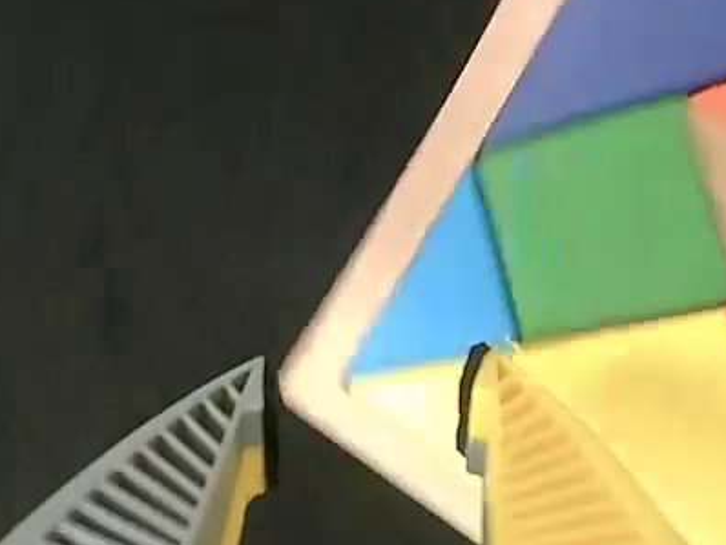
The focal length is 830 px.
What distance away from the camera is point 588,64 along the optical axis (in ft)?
0.51

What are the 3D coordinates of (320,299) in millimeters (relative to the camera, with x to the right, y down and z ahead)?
(-9, 6, 171)

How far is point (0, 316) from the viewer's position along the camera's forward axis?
202 mm

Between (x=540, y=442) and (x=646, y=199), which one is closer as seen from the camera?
(x=540, y=442)

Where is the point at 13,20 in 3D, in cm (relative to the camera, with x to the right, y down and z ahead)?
(-8.9, -6.4, 20.8)

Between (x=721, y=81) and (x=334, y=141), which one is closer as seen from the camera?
(x=721, y=81)

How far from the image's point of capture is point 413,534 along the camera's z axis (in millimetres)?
163

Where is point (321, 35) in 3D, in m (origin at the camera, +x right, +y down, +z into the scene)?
(-0.009, -0.051, 0.178)

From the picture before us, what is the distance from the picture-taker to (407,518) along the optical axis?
0.537 ft

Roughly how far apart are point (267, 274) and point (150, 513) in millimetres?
88

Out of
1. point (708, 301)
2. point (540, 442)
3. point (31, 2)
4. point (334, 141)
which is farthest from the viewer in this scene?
point (31, 2)

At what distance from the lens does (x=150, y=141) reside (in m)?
0.19

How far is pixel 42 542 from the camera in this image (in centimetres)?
8.7

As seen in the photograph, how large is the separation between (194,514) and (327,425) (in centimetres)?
7.7

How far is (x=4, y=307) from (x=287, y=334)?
7.8 cm

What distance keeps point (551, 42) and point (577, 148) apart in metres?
0.02

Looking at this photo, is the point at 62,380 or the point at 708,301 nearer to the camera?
the point at 708,301

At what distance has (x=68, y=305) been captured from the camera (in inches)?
7.66

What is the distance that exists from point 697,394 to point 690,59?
2.33 inches

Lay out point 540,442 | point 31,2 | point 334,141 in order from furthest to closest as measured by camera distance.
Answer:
point 31,2 → point 334,141 → point 540,442

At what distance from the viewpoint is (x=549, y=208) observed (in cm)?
15.8

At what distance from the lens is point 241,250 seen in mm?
179
